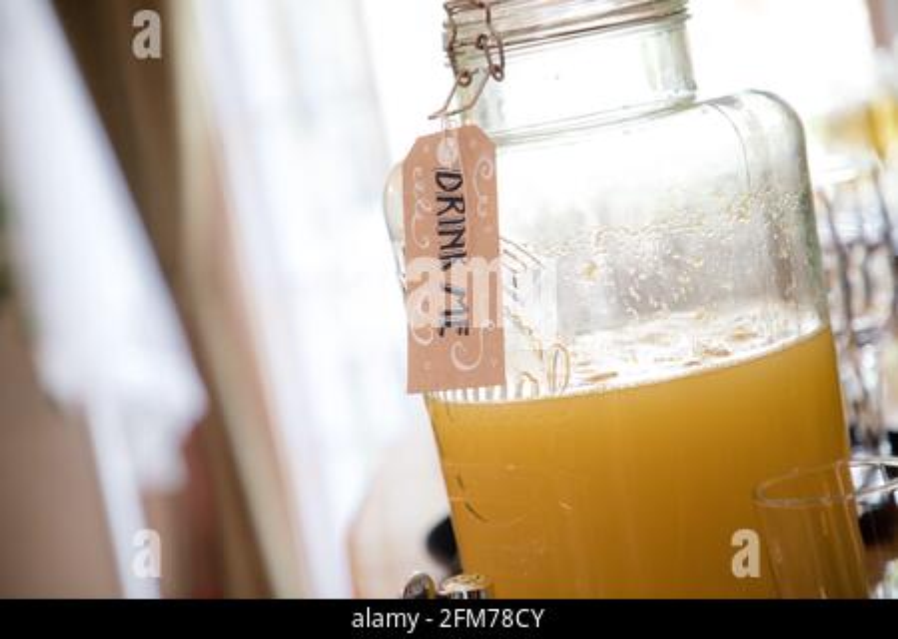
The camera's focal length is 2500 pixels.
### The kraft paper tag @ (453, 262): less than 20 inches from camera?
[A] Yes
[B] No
[B] No

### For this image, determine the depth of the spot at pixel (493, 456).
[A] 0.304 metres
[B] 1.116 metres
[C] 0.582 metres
[B] 1.116 metres

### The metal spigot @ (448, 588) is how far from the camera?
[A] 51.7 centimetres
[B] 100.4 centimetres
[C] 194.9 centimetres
[B] 100.4 centimetres

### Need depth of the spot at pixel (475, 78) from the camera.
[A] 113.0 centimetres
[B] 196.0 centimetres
[A] 113.0 centimetres

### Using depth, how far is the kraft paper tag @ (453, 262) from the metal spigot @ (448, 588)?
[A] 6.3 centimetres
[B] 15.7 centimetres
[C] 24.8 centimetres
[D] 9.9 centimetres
[B] 15.7 centimetres

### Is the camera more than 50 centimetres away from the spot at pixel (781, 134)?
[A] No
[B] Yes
[B] Yes

